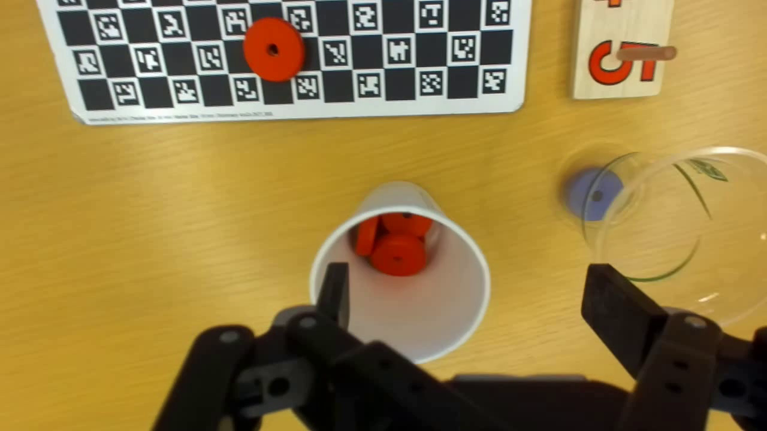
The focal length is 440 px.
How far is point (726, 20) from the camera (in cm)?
27.2
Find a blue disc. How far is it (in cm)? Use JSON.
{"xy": [595, 180], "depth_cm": 24.7}
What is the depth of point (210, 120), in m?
0.294
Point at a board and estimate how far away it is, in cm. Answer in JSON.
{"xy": [411, 57], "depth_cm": 27.6}
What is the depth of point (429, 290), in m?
0.278
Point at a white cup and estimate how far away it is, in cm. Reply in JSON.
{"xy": [419, 312], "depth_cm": 26.3}
